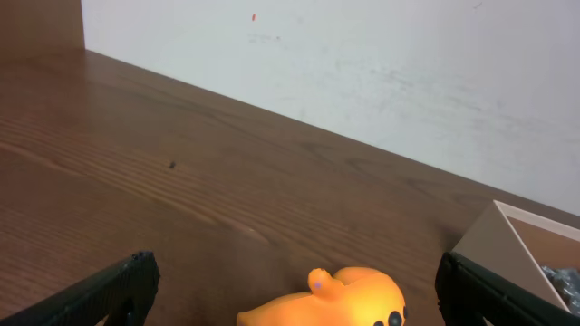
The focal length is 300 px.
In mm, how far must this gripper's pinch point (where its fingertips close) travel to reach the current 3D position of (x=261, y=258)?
219

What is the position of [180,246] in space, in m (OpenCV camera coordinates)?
(-0.109, 0.082, 0.288)

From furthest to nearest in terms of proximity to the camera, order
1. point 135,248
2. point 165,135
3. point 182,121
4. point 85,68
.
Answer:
1. point 85,68
2. point 182,121
3. point 165,135
4. point 135,248

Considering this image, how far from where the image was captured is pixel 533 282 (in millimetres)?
239

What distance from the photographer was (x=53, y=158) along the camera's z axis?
34.0 centimetres

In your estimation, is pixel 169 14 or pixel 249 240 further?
pixel 169 14

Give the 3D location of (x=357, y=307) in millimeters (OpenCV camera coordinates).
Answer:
(47, 103, 209)

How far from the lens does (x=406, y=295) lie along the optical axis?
31.3 centimetres

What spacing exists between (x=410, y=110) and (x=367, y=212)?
0.833ft

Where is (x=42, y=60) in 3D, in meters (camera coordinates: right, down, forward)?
(-0.458, -0.190, 0.534)

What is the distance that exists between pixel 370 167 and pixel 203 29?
1.348ft

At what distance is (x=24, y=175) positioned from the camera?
30.7cm

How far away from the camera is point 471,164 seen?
1.948 ft

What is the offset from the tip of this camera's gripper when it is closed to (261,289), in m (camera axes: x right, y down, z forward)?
(-0.028, 0.083, 0.178)

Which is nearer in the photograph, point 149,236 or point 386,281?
point 386,281

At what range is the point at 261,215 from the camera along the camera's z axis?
13.97 inches

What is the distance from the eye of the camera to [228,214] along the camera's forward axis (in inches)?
13.45

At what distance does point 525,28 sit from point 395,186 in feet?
1.06

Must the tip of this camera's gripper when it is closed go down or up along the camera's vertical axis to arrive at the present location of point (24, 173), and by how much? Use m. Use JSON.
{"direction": "up", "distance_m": 0.023}

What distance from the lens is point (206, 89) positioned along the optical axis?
0.62 m

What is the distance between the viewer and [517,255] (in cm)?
26.5

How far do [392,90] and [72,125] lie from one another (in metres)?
0.52

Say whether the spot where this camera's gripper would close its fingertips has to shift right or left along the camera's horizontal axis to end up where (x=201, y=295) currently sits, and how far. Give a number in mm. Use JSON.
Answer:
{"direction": "left", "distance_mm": 77}

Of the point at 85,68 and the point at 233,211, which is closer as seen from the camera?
the point at 233,211

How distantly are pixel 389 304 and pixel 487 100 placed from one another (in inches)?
18.53

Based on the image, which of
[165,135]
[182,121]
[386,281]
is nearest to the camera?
[386,281]

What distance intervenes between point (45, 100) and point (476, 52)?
688 millimetres
